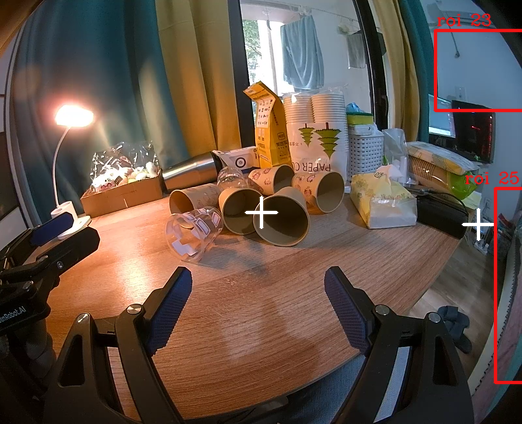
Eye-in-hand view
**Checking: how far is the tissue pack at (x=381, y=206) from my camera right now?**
roughly 26 cm

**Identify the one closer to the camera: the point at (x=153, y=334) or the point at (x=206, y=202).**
the point at (x=153, y=334)

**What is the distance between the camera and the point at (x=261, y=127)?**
roughly 52 cm

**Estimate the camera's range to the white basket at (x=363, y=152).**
roughly 39 cm

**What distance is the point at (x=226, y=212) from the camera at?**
roughly 33 cm

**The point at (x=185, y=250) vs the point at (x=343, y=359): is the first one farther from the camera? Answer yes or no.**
yes

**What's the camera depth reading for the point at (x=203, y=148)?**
roughly 57 cm

